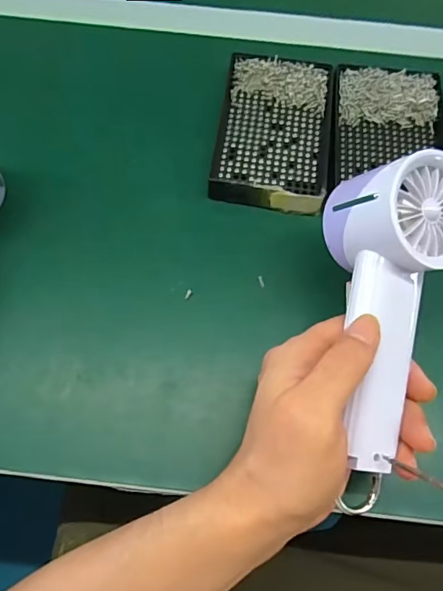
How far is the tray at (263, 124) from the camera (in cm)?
37.6
